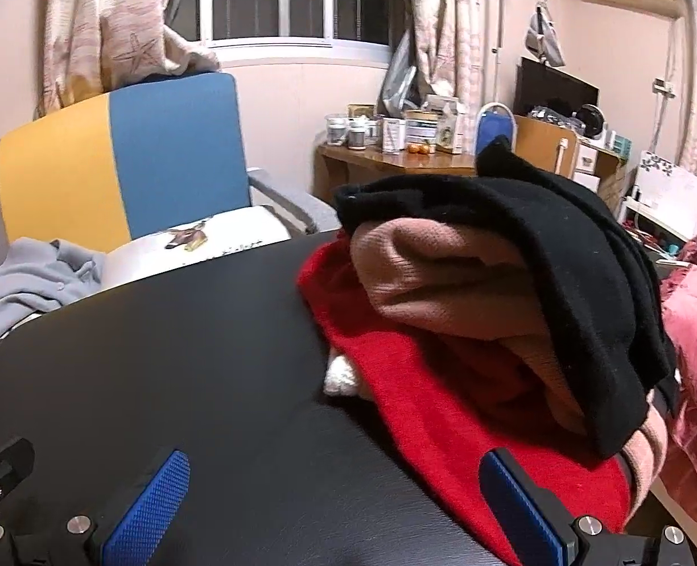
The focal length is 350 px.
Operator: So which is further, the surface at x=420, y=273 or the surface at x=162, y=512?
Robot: The surface at x=420, y=273
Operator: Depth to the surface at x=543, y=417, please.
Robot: Approx. 8.0 inches
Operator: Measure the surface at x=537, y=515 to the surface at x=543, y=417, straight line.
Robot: Approx. 6.8 inches
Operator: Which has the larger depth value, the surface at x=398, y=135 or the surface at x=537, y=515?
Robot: The surface at x=398, y=135
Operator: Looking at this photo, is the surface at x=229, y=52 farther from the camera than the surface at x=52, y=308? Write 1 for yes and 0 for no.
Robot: 1
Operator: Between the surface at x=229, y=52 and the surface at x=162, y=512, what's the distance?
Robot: Approx. 53.8 inches
